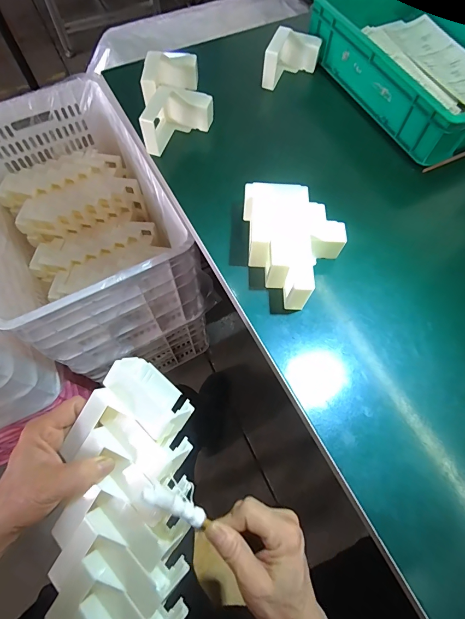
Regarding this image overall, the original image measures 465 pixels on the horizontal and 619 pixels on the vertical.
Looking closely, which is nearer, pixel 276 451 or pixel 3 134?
pixel 3 134

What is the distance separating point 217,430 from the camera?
3.274ft

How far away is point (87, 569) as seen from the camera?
0.28 meters

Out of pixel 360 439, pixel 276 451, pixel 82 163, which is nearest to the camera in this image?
pixel 360 439

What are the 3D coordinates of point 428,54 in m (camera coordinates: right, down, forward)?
(0.336, -0.438, 0.580)

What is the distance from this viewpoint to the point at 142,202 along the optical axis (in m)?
0.87

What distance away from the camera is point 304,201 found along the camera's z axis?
40.5cm

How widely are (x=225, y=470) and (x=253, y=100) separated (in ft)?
2.92

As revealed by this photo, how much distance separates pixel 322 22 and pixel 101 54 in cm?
55.9

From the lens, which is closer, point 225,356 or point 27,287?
point 27,287

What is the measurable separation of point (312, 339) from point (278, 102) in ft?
1.35

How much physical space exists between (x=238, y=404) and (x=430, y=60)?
0.91 metres

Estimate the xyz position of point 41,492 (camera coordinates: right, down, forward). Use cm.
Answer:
(-15.1, 14.4, 26.9)

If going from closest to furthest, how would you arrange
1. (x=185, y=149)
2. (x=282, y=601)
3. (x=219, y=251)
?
1. (x=282, y=601)
2. (x=219, y=251)
3. (x=185, y=149)

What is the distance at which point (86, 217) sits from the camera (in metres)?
0.83

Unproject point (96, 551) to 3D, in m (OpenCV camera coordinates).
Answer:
(-0.116, 0.206, 0.290)

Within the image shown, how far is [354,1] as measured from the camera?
0.57 meters

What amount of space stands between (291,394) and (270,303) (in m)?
0.10

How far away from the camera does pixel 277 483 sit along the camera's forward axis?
38.73 inches

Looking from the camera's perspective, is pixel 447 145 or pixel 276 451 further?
pixel 276 451

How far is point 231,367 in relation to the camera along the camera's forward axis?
110.9 cm

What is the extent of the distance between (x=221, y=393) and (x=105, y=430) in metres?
0.77

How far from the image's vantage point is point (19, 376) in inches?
25.28
